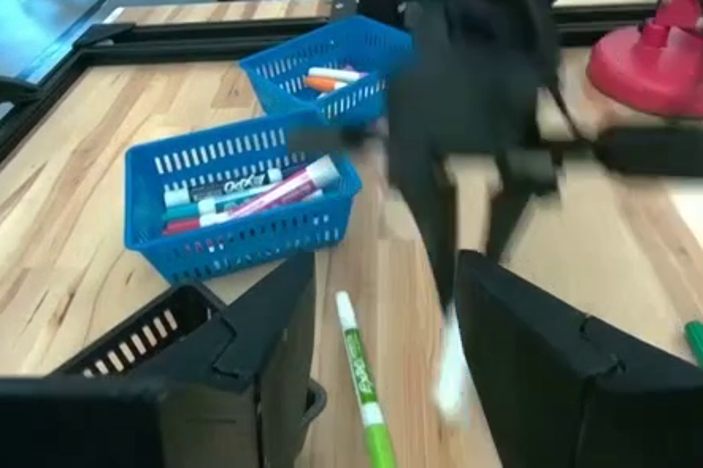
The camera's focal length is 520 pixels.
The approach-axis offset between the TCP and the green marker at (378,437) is 10.3 centimeters.
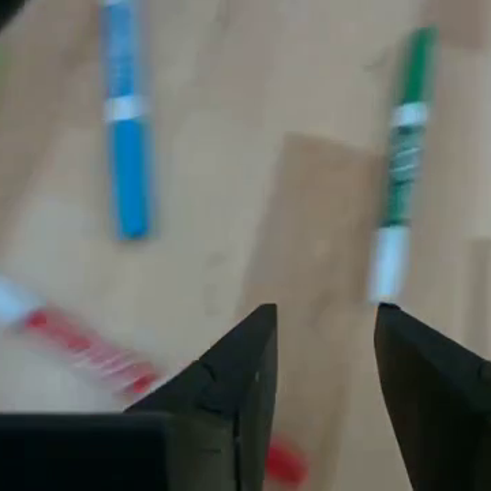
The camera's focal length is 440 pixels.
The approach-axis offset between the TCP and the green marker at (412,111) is 10.6 centimeters.
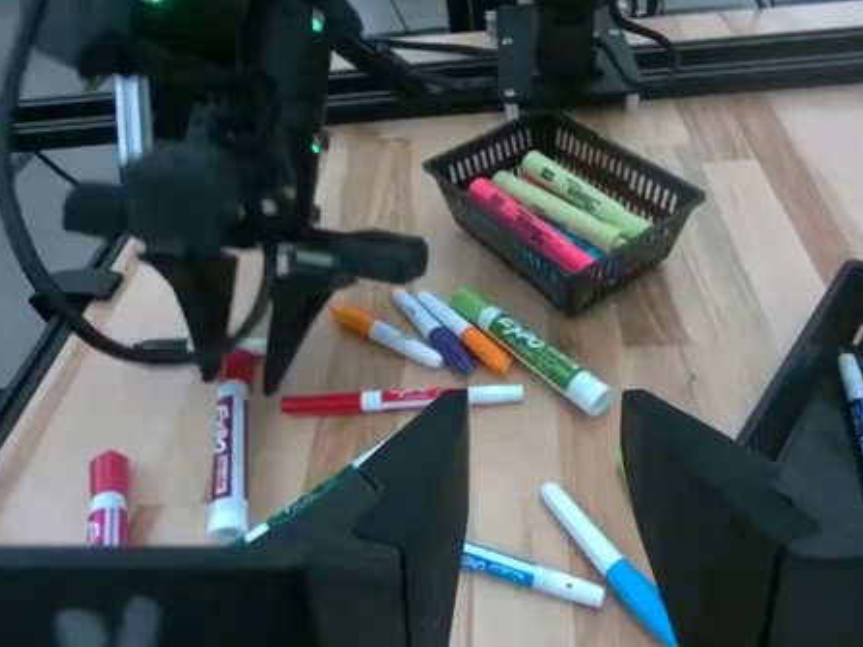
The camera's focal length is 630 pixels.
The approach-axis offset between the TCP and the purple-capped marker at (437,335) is 24.8 centimeters.
